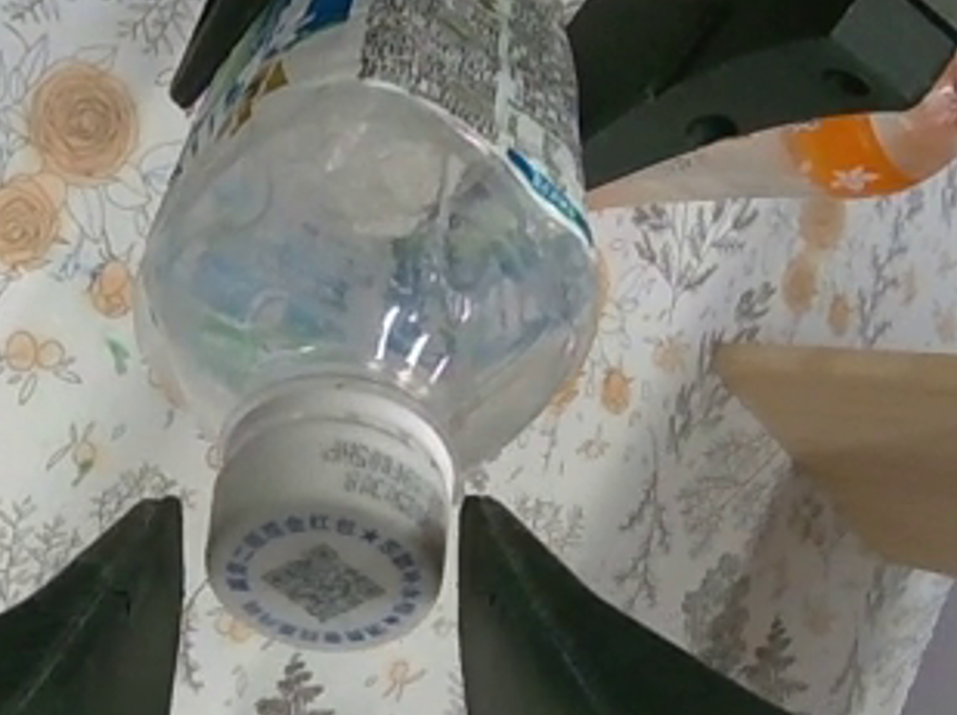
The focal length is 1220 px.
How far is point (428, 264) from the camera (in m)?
0.169
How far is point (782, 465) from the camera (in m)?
0.632
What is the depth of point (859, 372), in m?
0.528
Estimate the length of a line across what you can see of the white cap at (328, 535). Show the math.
True size ~ 3.4 cm
Edges: (313, 644), (351, 381)
Apparent size = sqrt((351 - 313)**2 + (644 - 381)**2) = 266 px
